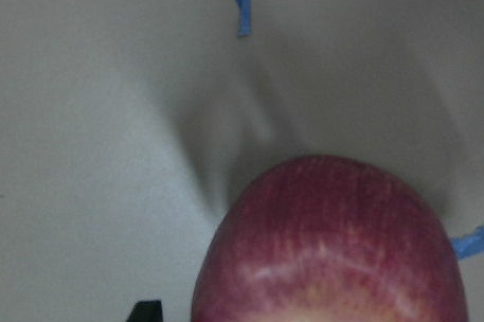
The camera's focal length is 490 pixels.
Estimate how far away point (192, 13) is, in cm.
15.1
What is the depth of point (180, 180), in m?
0.17
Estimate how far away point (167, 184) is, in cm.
17.1
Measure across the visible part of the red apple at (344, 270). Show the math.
True size ≈ 6.9 cm
Edges: (201, 270), (458, 270)
Apparent size = 458 - 201 = 257 px
